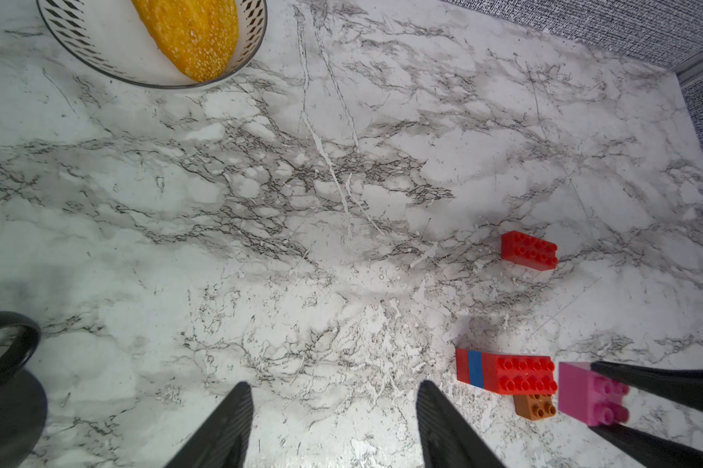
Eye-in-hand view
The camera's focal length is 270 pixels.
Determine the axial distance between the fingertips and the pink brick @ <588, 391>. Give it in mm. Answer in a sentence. Projected onto the approach axis, the distance from the fingertips to the pink brick @ <588, 391> comes to 43 mm.
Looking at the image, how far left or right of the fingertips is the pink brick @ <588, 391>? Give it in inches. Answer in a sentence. The arm's lateral step to align the jaws with the pink brick @ <588, 391> is 6.1 in to the right.
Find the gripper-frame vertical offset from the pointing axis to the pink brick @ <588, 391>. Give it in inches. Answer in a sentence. The up/down offset of the pink brick @ <588, 391> from the tool axis, in the end effector's frame, is 2.4 in down.
